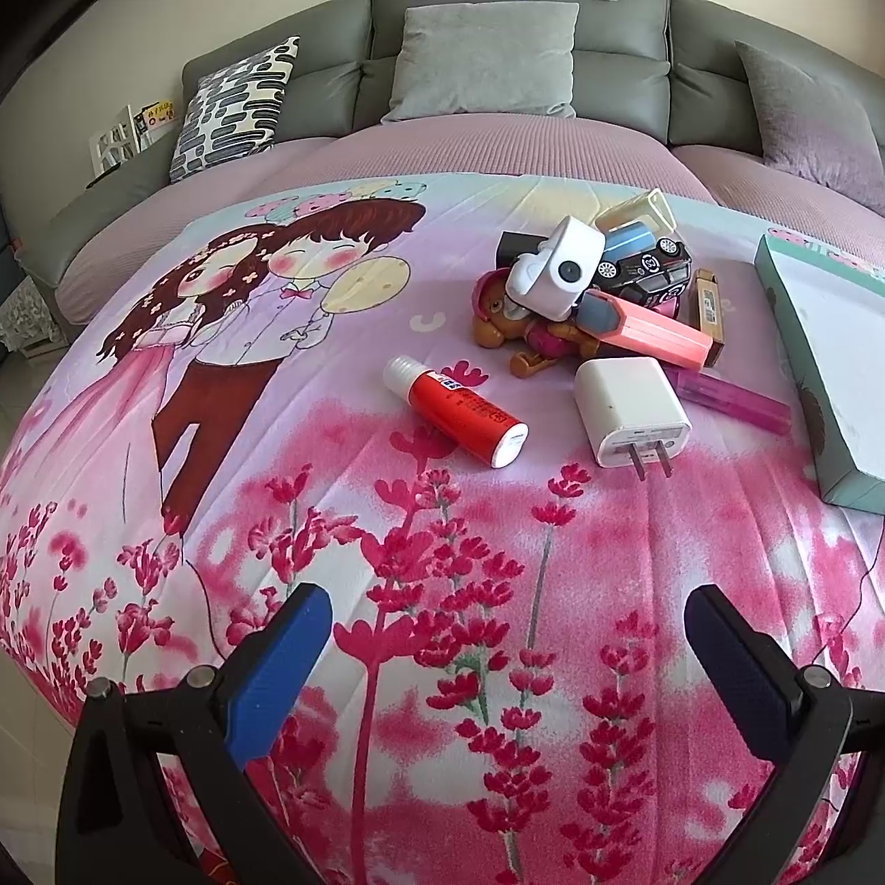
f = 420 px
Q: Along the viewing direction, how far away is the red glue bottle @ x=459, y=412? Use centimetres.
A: 16.7 centimetres
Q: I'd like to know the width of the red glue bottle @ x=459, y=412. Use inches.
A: 0.8 inches
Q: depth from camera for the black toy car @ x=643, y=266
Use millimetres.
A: 198 millimetres
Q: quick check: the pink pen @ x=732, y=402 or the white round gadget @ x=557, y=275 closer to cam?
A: the white round gadget
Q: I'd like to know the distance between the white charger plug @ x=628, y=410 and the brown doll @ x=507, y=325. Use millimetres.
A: 79 millimetres
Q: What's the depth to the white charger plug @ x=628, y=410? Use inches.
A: 6.4 inches
